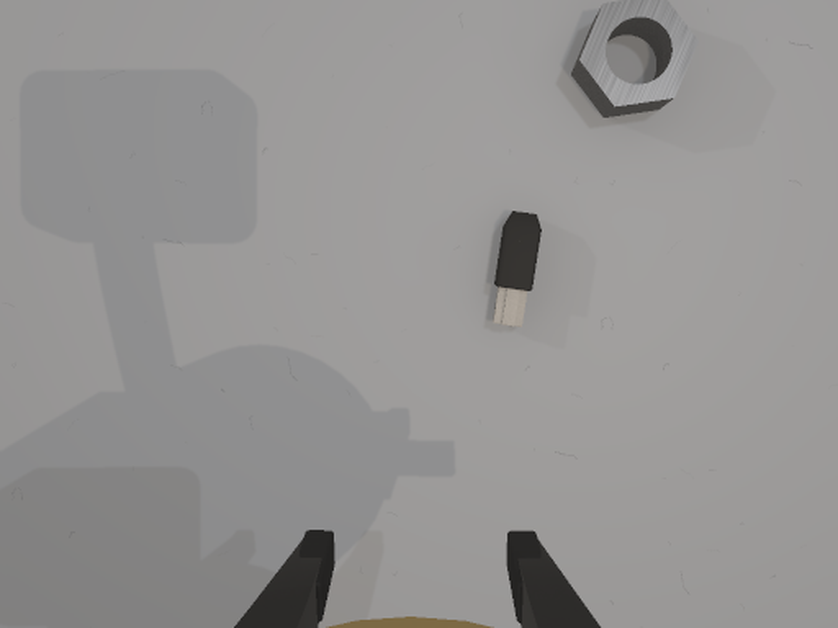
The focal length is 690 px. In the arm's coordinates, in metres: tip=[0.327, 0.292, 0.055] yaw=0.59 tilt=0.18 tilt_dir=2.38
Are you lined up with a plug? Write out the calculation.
Plug: pixel (516, 267)
Going straight down, the gripper lands at: (437, 419)
Offset right in the picture ≈ 0.032 m
Offset up in the picture ≈ 0.064 m
Picture right, in the arm's axes = (cos(yaw), sin(yaw)) = (cos(0.59), sin(0.59)) = (0.831, 0.556)
Picture up, in the arm's axes = (-sin(yaw), cos(yaw)) = (-0.556, 0.831)
Move = offset right · picture right + offset up · picture up = 0.032 · (0.831, 0.556) + 0.064 · (-0.556, 0.831) = (-0.009, 0.071) m
Target = tip + move = (0.327, 0.292) + (-0.009, 0.071) = (0.318, 0.363) m
Length of the move = √((-0.009)² + 0.071²) = 0.072 m
Lined up (within 0.02 m)? 0.072 ≥ 0.02, so no
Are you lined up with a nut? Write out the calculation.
Nut: pixel (653, 31)
Going straight down, the gripper lands at: (437, 419)
Offset right in the picture ≈ 0.085 m
Offset up in the picture ≈ 0.155 m
Picture right, in the arm's axes = (cos(yaw), sin(yaw)) = (cos(0.59), sin(0.59)) = (0.831, 0.556)
Picture up, in the arm's axes = (-sin(yaw), cos(yaw)) = (-0.556, 0.831)
Move = offset right · picture right + offset up · picture up = 0.085 · (0.831, 0.556) + 0.155 · (-0.556, 0.831) = (-0.016, 0.176) m
Target = tip + move = (0.327, 0.292) + (-0.016, 0.176) = (0.311, 0.468) m
Length of the move = √((-0.016)² + 0.176²) = 0.177 m
Lined up (within 0.02 m)? 0.177 ≥ 0.02, so no
